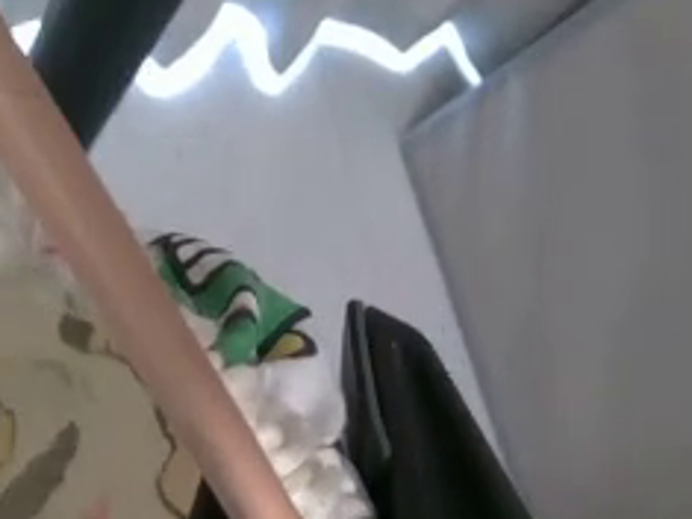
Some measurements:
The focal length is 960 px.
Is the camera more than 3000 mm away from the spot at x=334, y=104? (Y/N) N
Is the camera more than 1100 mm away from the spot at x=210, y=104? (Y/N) Y
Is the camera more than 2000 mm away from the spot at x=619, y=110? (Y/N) N
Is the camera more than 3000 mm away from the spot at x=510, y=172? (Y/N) N
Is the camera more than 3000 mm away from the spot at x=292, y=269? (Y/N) N
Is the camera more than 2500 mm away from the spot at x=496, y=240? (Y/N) N
